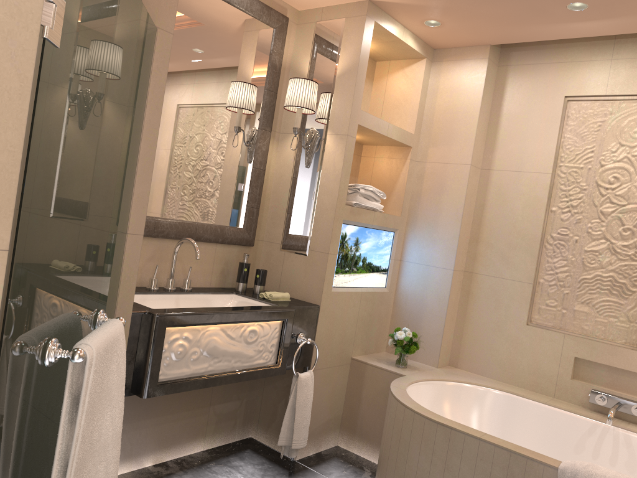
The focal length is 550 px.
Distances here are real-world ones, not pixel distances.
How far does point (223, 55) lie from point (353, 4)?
2.53 feet

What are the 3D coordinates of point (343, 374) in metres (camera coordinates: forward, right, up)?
(3.22, 0.14, -0.79)

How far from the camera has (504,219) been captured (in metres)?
3.30

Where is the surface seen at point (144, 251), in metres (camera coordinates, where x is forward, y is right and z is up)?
(2.64, -0.83, -0.06)

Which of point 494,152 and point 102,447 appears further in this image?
point 494,152

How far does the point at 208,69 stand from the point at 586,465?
2.38 meters

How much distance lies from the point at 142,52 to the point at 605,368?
2.82m

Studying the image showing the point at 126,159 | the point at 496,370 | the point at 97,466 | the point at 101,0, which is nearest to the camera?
the point at 97,466

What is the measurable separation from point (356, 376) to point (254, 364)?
86cm

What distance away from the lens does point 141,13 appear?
8.24 feet

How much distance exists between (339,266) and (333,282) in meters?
0.11

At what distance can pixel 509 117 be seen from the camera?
3.33m

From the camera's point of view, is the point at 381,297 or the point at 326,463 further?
the point at 381,297

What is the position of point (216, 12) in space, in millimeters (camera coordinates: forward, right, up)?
(2749, -510, 1130)

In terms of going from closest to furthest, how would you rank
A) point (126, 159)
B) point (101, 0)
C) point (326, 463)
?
point (126, 159) < point (101, 0) < point (326, 463)

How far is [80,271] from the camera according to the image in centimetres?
215

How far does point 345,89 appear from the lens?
2968 millimetres

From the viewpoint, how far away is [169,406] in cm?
271

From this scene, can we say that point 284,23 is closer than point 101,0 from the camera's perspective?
No

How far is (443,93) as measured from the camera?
3448mm

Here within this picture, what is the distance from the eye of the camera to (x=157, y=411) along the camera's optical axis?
2.66 meters

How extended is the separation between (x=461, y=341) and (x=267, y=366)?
137 centimetres

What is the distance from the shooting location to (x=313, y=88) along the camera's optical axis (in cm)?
291
